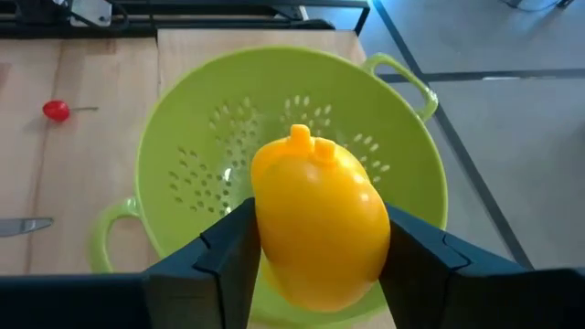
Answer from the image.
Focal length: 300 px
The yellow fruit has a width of 3.7 cm.
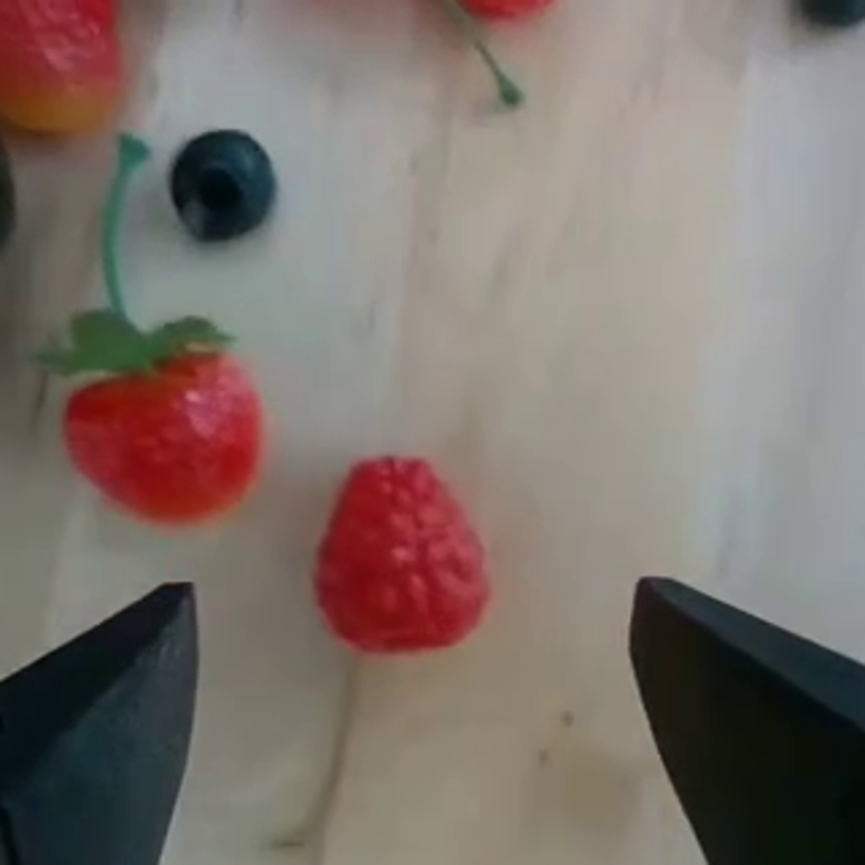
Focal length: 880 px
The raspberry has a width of 2.2 cm.
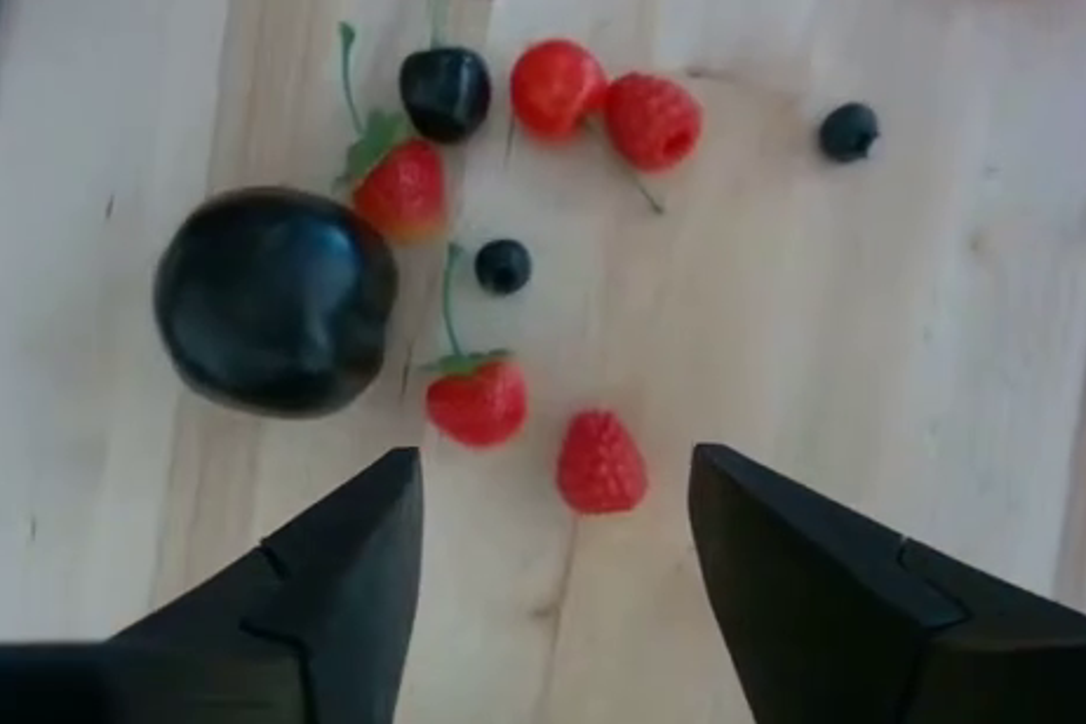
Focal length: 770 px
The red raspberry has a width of 2.2 cm.
